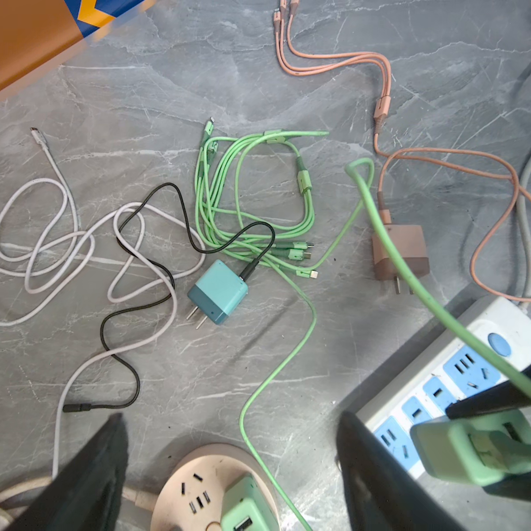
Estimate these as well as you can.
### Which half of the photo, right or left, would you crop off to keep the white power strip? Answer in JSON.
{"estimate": "left"}

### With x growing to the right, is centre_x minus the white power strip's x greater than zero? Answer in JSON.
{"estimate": "no"}

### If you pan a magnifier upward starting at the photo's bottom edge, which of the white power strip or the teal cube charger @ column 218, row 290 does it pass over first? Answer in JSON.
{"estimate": "the white power strip"}

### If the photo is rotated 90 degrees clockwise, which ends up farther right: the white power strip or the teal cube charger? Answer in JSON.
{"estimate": "the teal cube charger"}

